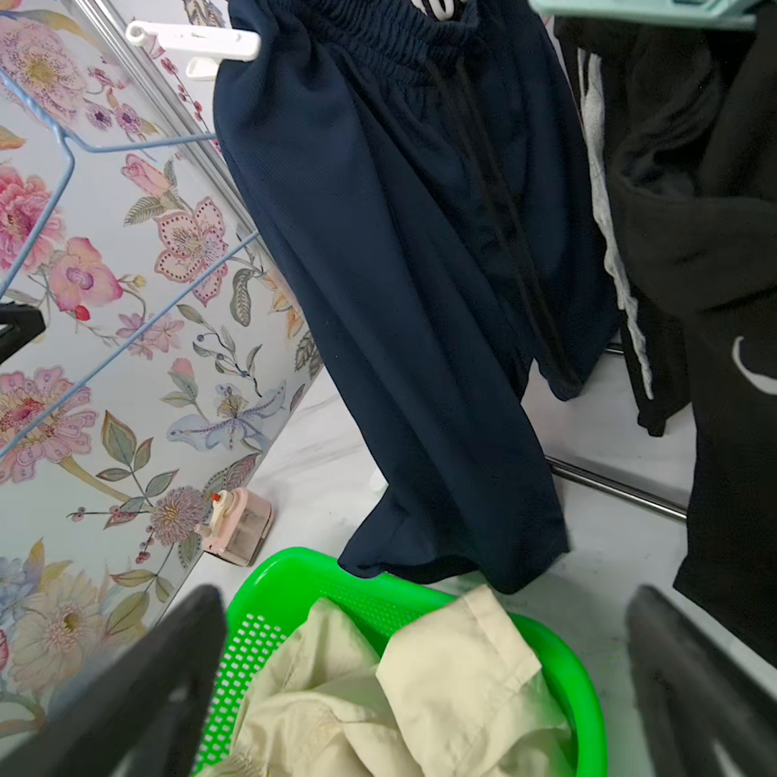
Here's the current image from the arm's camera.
- How distant is the green basket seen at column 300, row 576 from the gripper fingertips?
- Distance is 443 mm.
